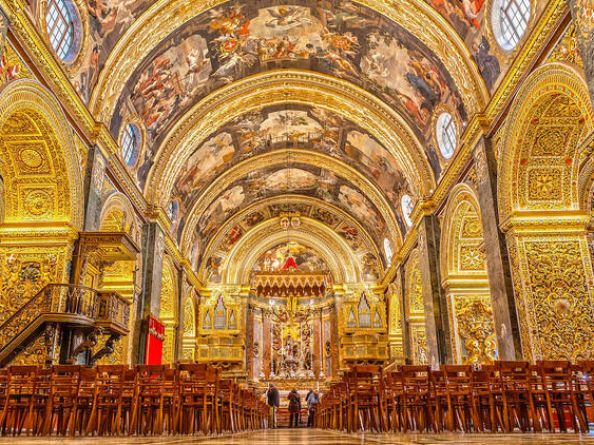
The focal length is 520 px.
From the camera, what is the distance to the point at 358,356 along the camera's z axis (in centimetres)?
2391

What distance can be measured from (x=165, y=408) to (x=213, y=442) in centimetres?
362

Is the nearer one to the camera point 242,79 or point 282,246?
point 242,79

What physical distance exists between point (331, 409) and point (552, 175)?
7.37 meters

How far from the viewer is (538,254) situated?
11058mm

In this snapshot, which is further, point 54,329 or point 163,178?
point 163,178

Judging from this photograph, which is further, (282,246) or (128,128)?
(282,246)

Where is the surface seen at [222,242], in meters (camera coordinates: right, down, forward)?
(-3.88, 1.01, 27.05)

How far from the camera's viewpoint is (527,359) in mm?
10529

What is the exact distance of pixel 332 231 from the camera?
2788 centimetres

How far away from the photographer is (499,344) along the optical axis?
38.1 ft

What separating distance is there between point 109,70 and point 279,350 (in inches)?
748

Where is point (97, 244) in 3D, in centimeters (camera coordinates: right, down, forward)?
(-454, 49, 1185)

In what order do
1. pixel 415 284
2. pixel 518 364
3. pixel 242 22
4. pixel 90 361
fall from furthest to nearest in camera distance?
pixel 415 284 > pixel 242 22 > pixel 90 361 > pixel 518 364

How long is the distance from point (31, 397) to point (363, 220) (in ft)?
67.7

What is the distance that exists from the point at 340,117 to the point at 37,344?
13694 mm

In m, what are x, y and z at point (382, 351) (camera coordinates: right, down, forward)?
(3.95, 5.98, 24.23)

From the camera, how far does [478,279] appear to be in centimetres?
1573

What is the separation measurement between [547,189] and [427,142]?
594 centimetres

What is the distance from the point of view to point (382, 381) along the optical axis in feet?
27.0

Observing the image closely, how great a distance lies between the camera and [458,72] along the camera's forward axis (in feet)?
44.3

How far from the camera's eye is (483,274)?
51.5ft

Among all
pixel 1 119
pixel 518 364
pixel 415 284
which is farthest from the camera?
pixel 415 284
